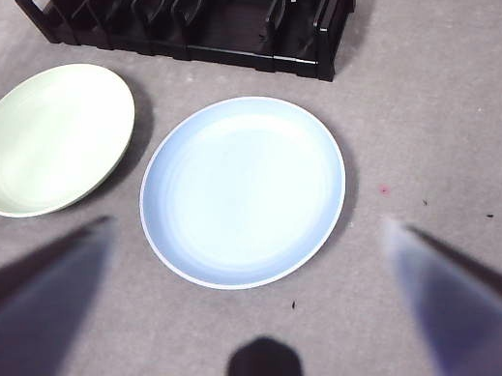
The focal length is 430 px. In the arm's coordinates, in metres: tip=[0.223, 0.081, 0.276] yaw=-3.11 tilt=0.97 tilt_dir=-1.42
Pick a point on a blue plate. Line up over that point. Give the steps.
Blue plate: pixel (243, 190)
Going straight down, the gripper lands at: (314, 357)
Error right in the picture ≈ -0.061 m
Error up in the picture ≈ 0.152 m
Picture right, in the arm's axes = (cos(yaw), sin(yaw)) = (cos(-3.11), sin(-3.11)) = (-1.000, -0.032)
Picture up, in the arm's axes = (-sin(yaw), cos(yaw)) = (0.032, -1.000)
Move = error right · picture right + error up · picture up = -0.061 · (-1.000, -0.032) + 0.152 · (0.032, -1.000) = (0.066, -0.150) m
Goal = tip + move = (0.223, 0.081) + (0.066, -0.150) = (0.289, -0.069) m
Length of the move = √(0.066² + (-0.150)²) = 0.164 m
Already lined up (within 0.02 m)? 0.164 ≥ 0.02, so no
